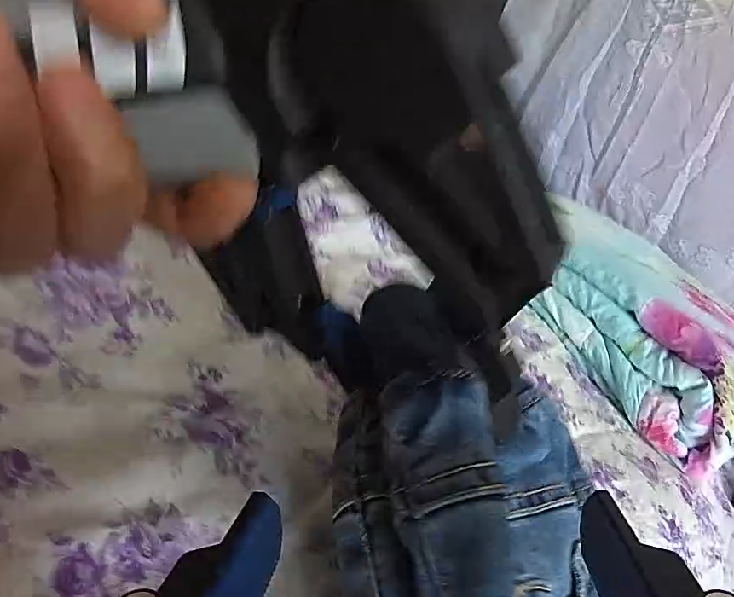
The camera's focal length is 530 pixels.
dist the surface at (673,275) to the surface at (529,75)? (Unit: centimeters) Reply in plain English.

Somewhere around 55.0 cm.

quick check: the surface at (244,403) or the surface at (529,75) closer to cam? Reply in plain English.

The surface at (244,403) is closer.

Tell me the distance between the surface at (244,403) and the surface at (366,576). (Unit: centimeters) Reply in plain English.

Straight line: 10.8 cm.

